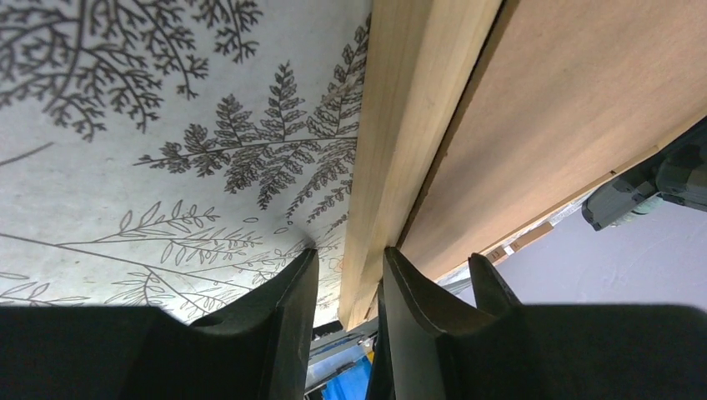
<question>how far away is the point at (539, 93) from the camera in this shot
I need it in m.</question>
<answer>0.107m from the camera.</answer>
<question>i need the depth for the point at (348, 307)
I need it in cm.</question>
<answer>22.6cm from the camera.</answer>
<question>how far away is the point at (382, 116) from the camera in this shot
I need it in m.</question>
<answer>Roughly 0.081m.</answer>
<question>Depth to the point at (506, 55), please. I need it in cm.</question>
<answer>Close to 7.8cm.</answer>
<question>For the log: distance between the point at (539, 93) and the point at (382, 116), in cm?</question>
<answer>Roughly 5.7cm.</answer>
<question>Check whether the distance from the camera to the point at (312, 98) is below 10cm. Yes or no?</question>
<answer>Yes</answer>
